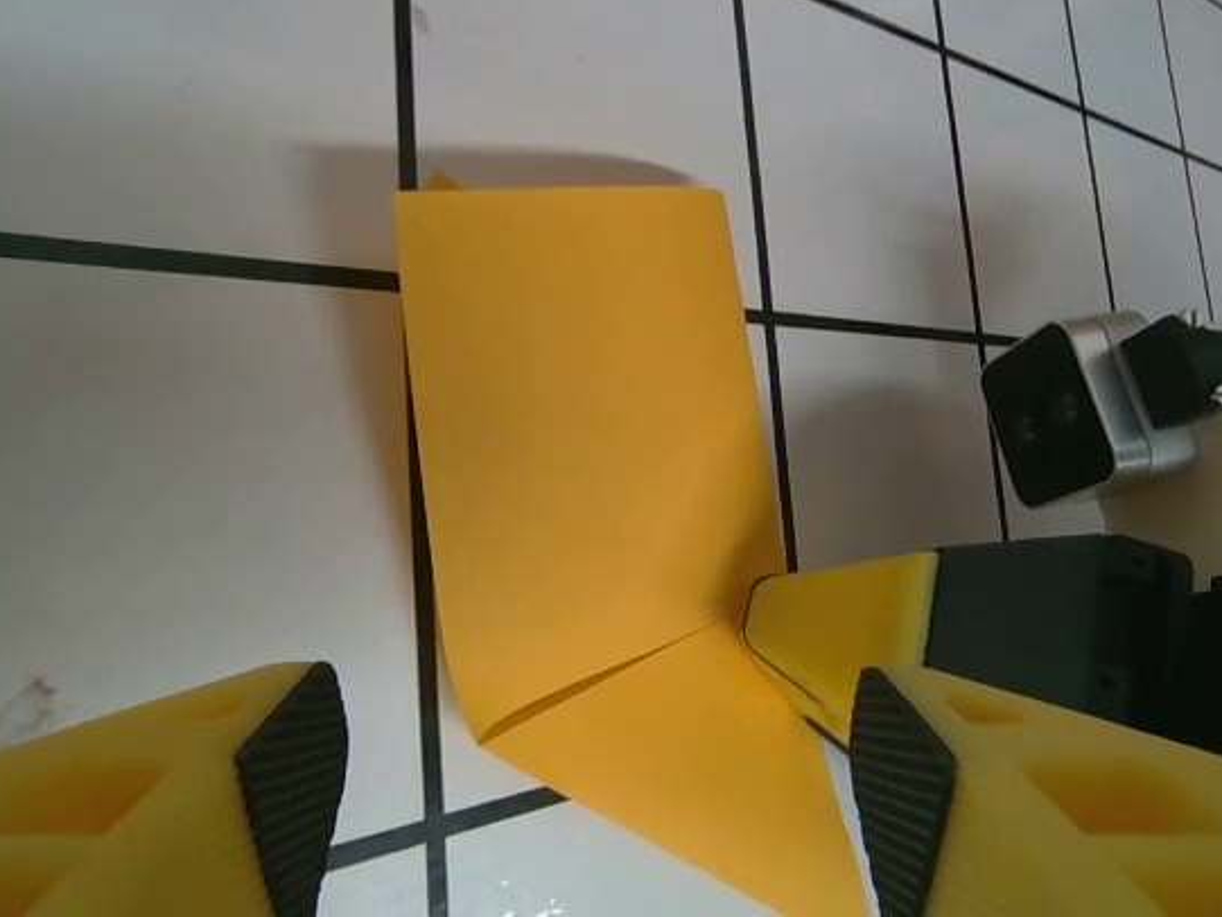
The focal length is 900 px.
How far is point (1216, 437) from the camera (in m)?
0.20
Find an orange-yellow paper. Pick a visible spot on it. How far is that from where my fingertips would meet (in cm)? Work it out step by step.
Where the fingertips would meet: pixel (598, 705), depth ≈ 9.4 cm
Orange-yellow paper: pixel (586, 407), depth ≈ 18.4 cm
Ahead = object depth - fingertip depth = 18.4 - 9.4 = 9.0 cm
Right of the fingertips ≈ -0.1 cm
Down from the fingertips ≈ -2.9 cm
Distance = √(ahead² + right² + down²) = √(9.0² + (-0.1)² + (-2.9)²) = 9.5 cm
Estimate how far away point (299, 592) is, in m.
0.15
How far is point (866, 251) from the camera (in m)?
0.26
